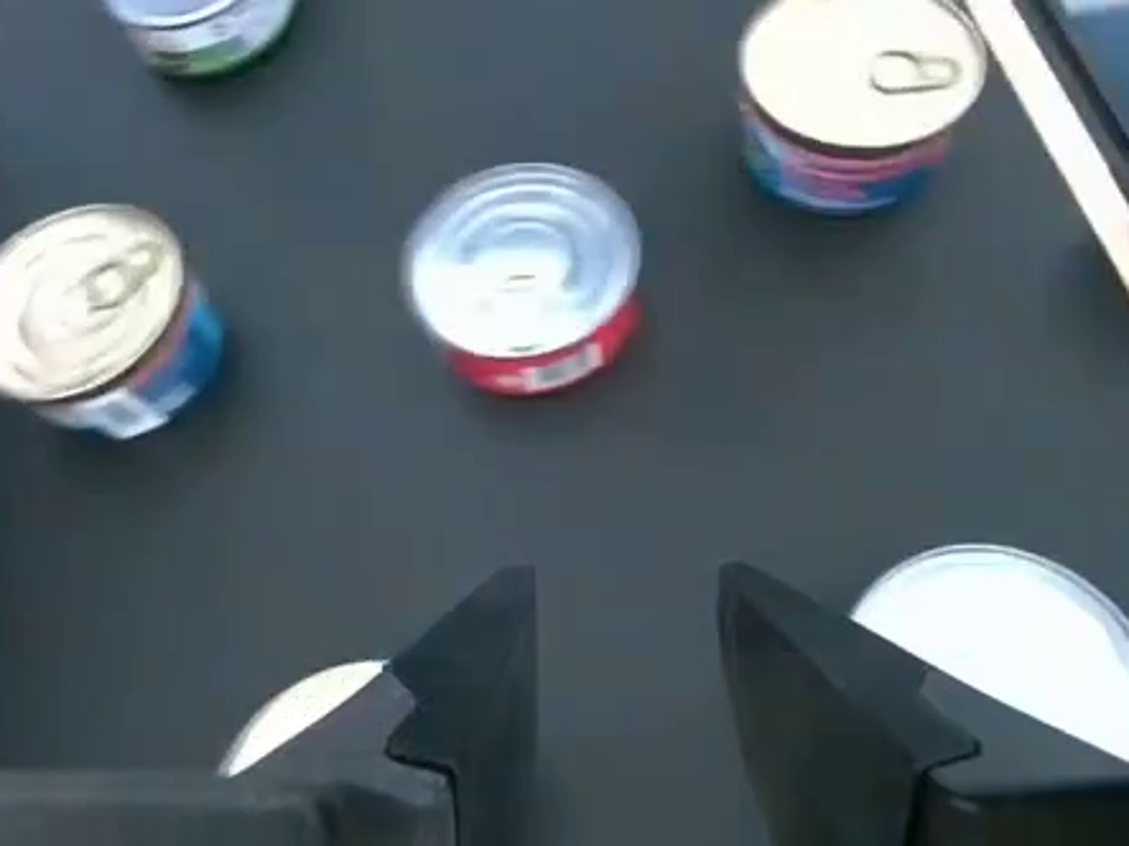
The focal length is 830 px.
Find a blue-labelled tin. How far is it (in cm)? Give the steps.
Position in the image: (860, 67)
Edge pixels: (740, 107), (969, 107)
Apparent span = 969 − 740 = 229 px
Actual span ≈ 8.4 cm
Distance = focal length × actual span ÷ apparent span = 830 × 8.4 ÷ 229 = 30.4 cm
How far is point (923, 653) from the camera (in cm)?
24.3
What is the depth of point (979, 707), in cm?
6.7
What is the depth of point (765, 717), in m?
0.087
